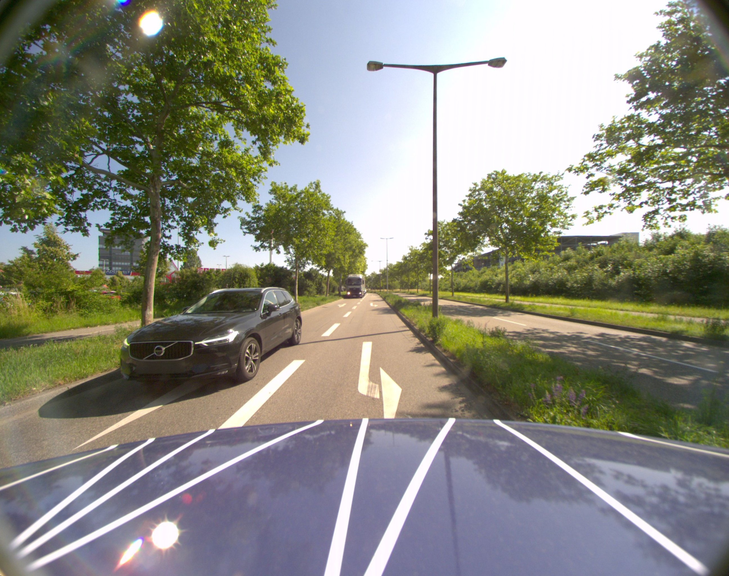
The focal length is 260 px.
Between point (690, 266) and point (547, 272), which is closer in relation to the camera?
point (690, 266)

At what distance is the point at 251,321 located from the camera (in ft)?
16.2

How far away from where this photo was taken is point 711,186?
374 inches

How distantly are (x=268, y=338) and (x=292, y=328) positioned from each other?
157 centimetres

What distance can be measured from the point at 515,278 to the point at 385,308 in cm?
3045

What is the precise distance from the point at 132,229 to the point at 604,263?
4035 centimetres

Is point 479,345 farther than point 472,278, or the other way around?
point 472,278

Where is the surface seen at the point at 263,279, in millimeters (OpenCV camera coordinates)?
(-12292, -1384, 30625)

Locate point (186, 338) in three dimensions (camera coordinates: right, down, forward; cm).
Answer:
(-271, 71, 386)

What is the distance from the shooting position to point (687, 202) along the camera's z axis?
31.1ft

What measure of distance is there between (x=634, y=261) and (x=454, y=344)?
29709 millimetres

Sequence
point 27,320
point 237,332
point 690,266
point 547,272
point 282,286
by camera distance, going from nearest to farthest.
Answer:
point 237,332, point 27,320, point 690,266, point 282,286, point 547,272

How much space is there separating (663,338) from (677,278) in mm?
15716

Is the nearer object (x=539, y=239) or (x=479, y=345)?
(x=479, y=345)

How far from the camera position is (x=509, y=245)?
20.6 metres

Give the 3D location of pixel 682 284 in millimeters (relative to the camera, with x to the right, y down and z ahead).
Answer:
(21957, -423, 17779)

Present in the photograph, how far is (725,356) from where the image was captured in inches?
253

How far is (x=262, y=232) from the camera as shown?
1911 centimetres

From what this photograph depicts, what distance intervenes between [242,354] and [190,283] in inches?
764

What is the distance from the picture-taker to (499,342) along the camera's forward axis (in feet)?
21.3

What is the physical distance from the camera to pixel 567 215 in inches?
744

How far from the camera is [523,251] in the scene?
20.0m

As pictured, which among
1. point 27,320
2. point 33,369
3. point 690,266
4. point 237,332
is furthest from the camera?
point 690,266
